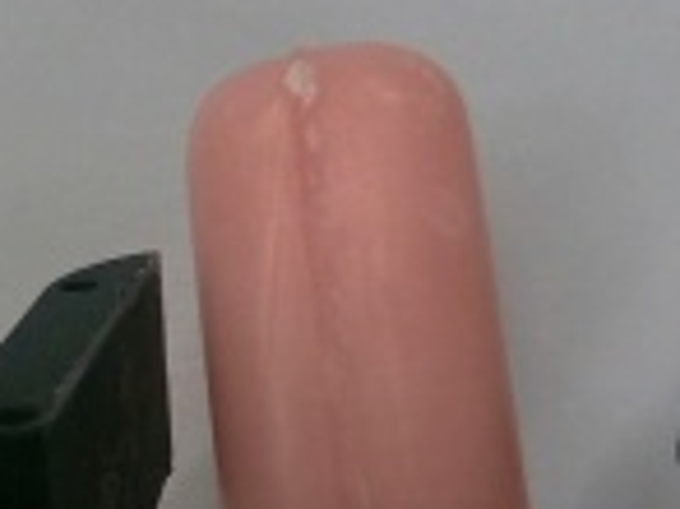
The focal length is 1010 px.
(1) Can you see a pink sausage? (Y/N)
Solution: Y
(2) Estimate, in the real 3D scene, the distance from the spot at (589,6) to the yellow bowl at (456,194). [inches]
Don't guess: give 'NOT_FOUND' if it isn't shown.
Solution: NOT_FOUND
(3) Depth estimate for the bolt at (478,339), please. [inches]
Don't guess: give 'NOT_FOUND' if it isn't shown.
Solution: NOT_FOUND
